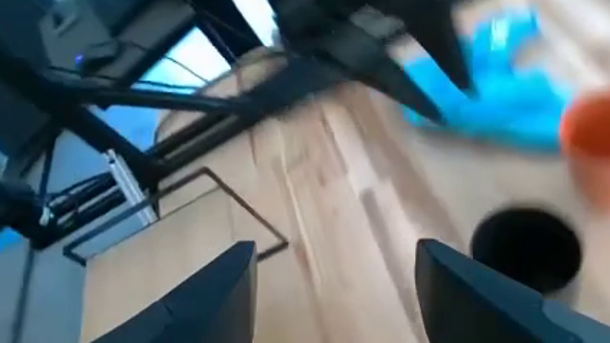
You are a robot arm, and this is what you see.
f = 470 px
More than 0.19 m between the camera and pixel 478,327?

No

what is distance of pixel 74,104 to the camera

0.659 m

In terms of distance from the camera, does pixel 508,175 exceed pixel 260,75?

No

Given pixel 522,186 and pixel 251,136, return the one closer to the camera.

Pixel 522,186

